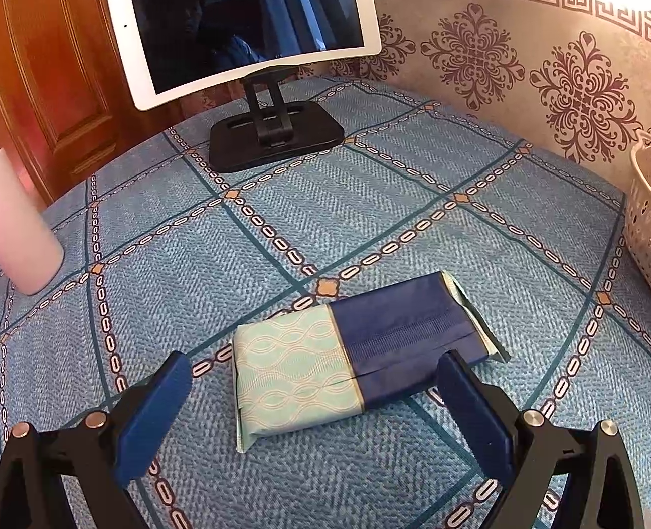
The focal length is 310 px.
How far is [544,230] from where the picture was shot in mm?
180

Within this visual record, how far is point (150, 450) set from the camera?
66mm

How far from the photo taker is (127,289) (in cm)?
17.7

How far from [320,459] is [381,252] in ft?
0.390

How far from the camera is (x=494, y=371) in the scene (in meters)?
0.123

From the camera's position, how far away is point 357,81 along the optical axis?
382 millimetres

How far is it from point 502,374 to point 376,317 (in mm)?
68

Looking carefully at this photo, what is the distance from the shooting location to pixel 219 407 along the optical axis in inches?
4.89

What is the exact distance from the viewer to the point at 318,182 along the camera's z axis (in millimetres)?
235

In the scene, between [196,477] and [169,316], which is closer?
[196,477]

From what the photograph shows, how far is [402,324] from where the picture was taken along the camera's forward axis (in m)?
0.130

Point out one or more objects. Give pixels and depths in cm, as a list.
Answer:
- blue pack (355, 351): 12.3 cm

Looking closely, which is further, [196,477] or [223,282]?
[223,282]

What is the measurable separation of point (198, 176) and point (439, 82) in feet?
1.064

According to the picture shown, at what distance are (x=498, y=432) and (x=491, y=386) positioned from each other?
0.77 inches

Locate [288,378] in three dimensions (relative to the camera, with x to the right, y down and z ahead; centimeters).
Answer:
(-1.5, 4.6, 11.7)

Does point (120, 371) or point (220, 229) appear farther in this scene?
point (220, 229)

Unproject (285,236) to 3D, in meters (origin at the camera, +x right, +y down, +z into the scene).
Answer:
(-0.026, -0.018, 0.197)
